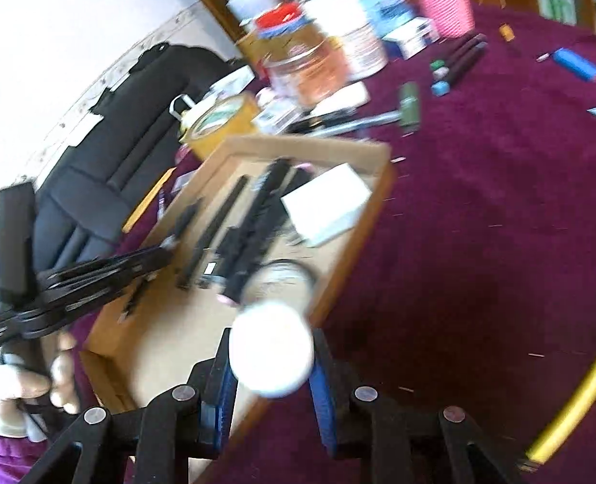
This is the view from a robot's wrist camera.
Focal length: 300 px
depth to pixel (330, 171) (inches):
9.1
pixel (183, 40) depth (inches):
51.5
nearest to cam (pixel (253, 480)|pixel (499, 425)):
pixel (499, 425)
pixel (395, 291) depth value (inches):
7.3
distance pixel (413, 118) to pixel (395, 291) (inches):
6.9
